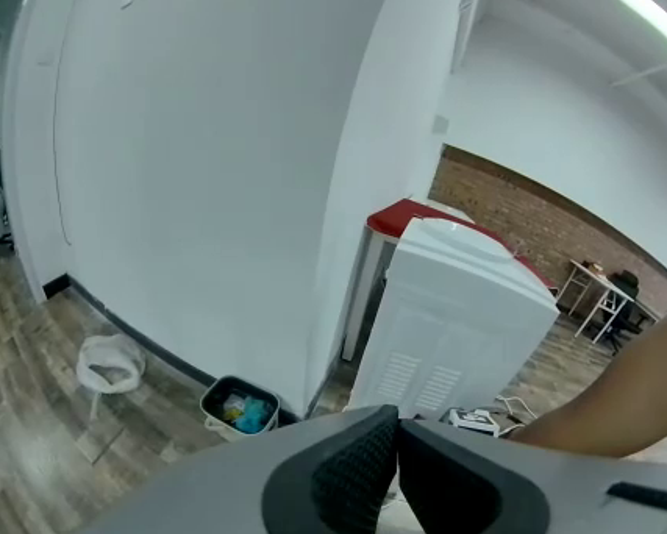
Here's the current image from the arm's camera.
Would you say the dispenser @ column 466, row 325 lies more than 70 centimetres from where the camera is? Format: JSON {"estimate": false}
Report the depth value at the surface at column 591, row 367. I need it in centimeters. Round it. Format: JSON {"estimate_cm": 130}
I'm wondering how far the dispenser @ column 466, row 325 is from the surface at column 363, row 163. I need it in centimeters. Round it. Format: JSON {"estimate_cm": 46}
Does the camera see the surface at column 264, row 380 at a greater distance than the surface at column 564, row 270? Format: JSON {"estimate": false}
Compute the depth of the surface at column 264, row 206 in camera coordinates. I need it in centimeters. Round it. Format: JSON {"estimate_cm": 52}
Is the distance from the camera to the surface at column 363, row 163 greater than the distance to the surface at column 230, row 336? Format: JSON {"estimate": false}
